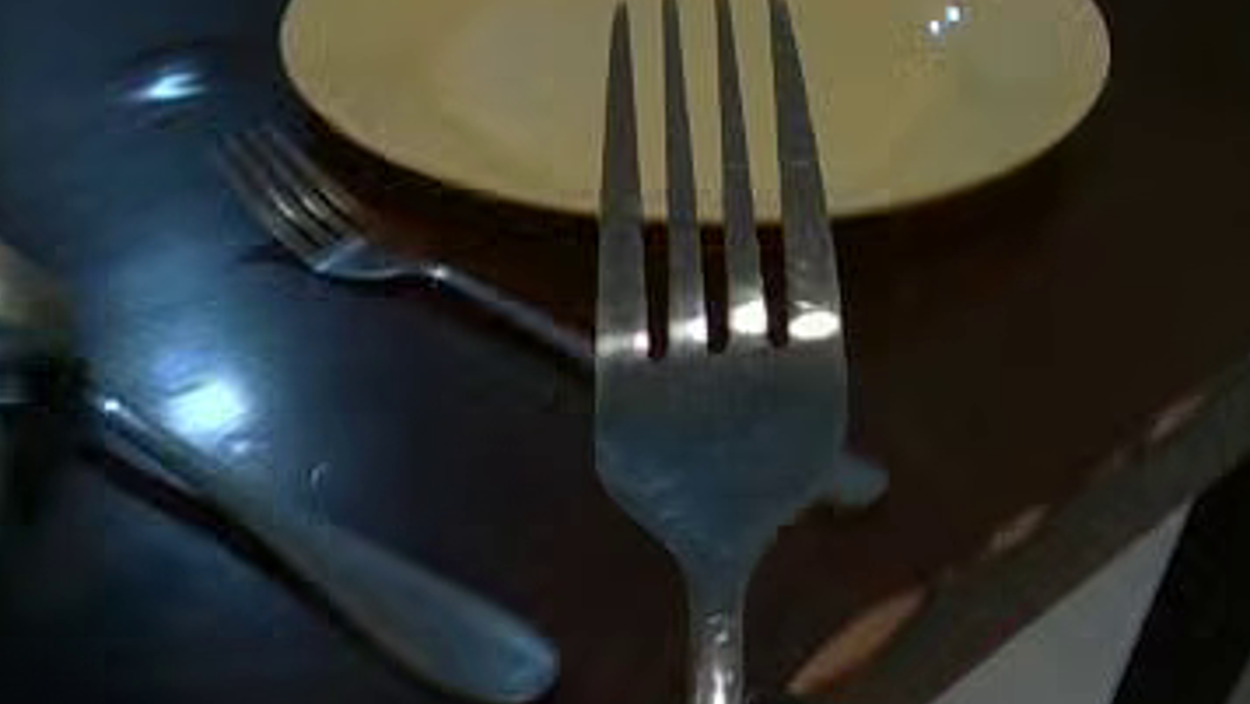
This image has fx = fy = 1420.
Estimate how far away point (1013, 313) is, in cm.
28.2
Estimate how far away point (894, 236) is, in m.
0.306
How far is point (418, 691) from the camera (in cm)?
21.3
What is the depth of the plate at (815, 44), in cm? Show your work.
Physical size: about 20.1 cm
Edges: (281, 34), (1107, 50)
Apparent size = sqrt((1107 - 281)^2 + (50 - 34)^2) = 826 px
Depth = focal length * physical size / apparent size = 1420 * 20.1 / 826 = 34.6 cm
